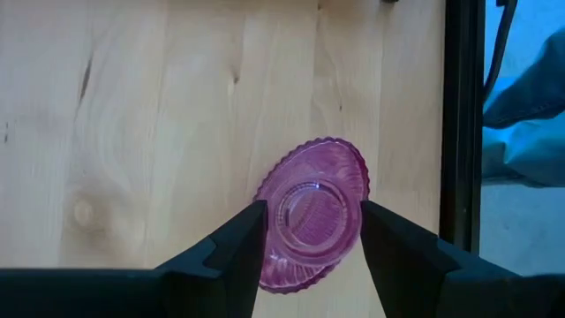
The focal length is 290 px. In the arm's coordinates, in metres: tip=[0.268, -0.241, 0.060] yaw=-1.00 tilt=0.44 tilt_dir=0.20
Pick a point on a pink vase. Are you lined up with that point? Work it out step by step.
Pink vase: pixel (311, 216)
Going straight down, the gripper lands at: (310, 211)
Offset right in the picture ≈ 0.000 m
Offset up in the picture ≈ -0.002 m
Picture right, in the arm's axes = (cos(yaw), sin(yaw)) = (cos(-1.00), sin(-1.00)) = (0.540, -0.841)
Picture up, in the arm's axes = (-sin(yaw), cos(yaw)) = (0.841, 0.540)
Move = offset right * picture right + offset up * picture up = 0.000 * (0.540, -0.841) + (-0.002) * (0.841, 0.540) = (-0.002, -0.001) m
New position = tip + move = (0.268, -0.241) + (-0.002, -0.001) = (0.266, -0.242) m
Distance to move = sqrt((-0.002)^2 + (-0.001)^2) = 0.002 m
Lined up (within 0.02 m)? 0.002 < 0.02, so yes
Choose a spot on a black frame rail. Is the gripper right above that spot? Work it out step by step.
Black frame rail: pixel (460, 124)
Going straight down, the gripper lands at: (310, 211)
Offset right in the picture ≈ 0.121 m
Offset up in the picture ≈ 0.050 m
Picture right, in the arm's axes = (cos(yaw), sin(yaw)) = (cos(-1.00), sin(-1.00)) = (0.540, -0.841)
Picture up, in the arm's axes = (-sin(yaw), cos(yaw)) = (0.841, 0.540)
Move = offset right * picture right + offset up * picture up = 0.121 * (0.540, -0.841) + 0.050 * (0.841, 0.540) = (0.107, -0.075) m
New position = tip + move = (0.268, -0.241) + (0.107, -0.075) = (0.375, -0.316) m
Distance to move = sqrt(0.107^2 + (-0.075)^2) = 0.131 m
Lined up (within 0.02 m)? 0.131 >= 0.02, so no
